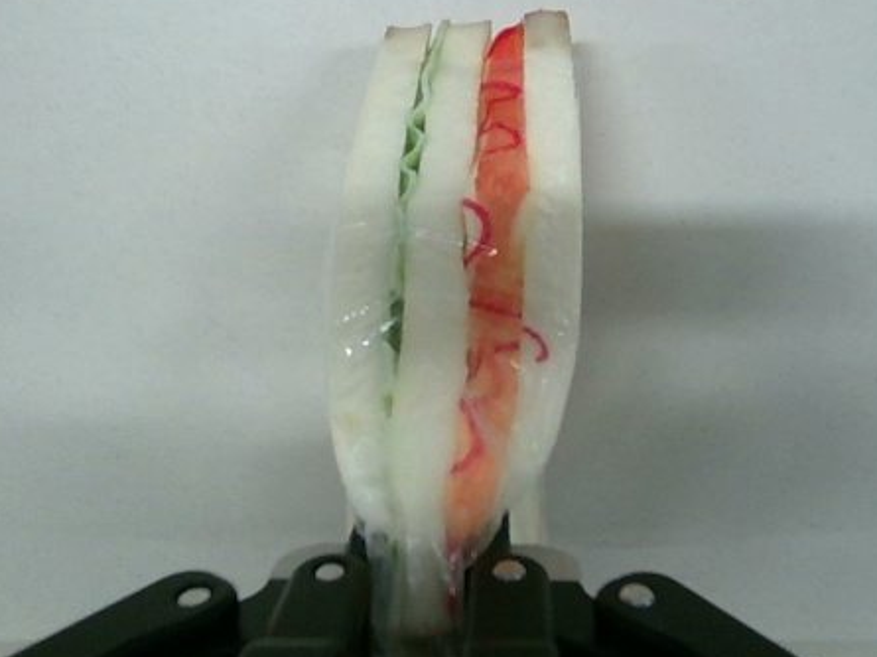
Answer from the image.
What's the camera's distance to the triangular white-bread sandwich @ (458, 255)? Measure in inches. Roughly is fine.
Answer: 5 inches
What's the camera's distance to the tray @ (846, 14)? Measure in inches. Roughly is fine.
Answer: 8 inches
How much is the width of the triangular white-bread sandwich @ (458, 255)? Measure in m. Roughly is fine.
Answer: 0.04 meters
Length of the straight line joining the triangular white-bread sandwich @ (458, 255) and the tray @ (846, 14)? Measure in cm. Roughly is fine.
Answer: 14 centimeters
